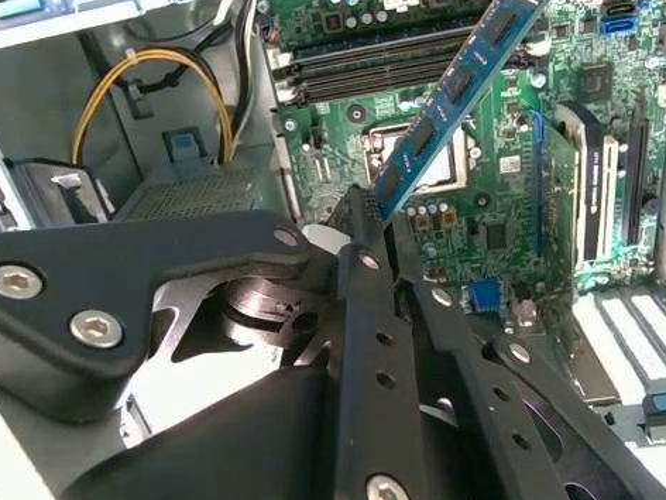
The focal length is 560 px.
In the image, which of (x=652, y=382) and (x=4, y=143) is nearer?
(x=4, y=143)

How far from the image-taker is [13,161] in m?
0.234

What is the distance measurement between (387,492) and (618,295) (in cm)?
40.2

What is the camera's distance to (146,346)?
0.079 meters

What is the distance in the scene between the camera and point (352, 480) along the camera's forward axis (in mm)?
66

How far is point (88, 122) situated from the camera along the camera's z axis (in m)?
0.302

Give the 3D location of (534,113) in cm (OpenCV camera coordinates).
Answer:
(12.4, -8.4, 34.7)

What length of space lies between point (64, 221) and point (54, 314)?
0.188 m

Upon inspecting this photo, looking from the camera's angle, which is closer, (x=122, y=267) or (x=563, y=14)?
(x=122, y=267)

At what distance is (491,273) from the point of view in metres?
0.416

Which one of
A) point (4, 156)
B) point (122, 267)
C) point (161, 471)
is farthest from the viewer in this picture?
point (4, 156)

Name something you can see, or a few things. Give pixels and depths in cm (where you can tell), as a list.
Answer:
- green motherboard (598, 55): 33.5 cm
- ram (464, 82)

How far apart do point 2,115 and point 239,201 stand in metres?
0.118

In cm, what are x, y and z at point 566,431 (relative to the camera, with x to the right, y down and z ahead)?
(4.2, 3.3, 10.0)

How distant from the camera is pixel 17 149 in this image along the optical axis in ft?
0.789

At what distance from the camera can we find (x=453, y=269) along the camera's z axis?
1.361ft

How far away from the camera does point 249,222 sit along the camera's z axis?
4.63 inches

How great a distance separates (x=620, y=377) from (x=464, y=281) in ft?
0.403
